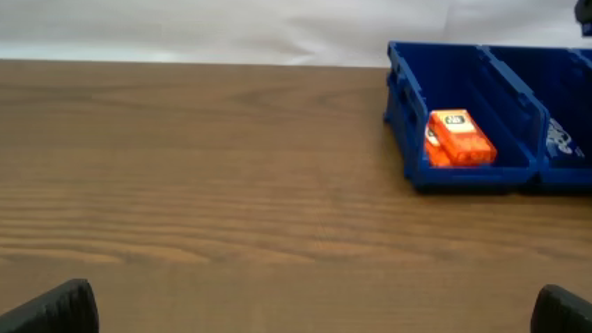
By how much should the gripper move forward to bring its tips level with the tray at (538,172)? In inches, please.
=> That'd be 10.1 inches.
